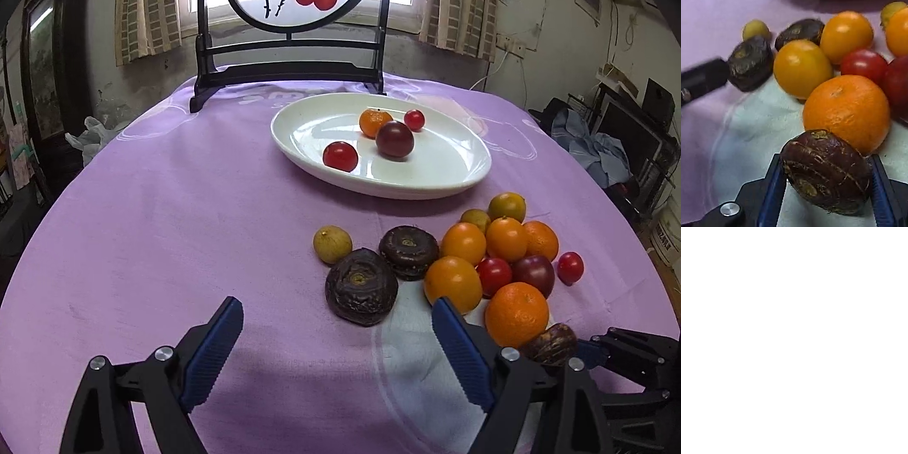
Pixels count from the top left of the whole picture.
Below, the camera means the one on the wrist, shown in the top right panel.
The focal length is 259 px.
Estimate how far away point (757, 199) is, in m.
0.083
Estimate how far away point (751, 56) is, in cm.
19.2
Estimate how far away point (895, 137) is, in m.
0.139
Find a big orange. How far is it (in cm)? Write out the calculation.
Location: (846, 112)
Endpoints: (811, 93), (890, 127)
Apparent size = sqrt((890 - 811)^2 + (127 - 93)^2) = 86 px
True size: about 4.3 cm
Depth = focal length * true size / apparent size = 259 * 4.3 / 86 = 13.0 cm
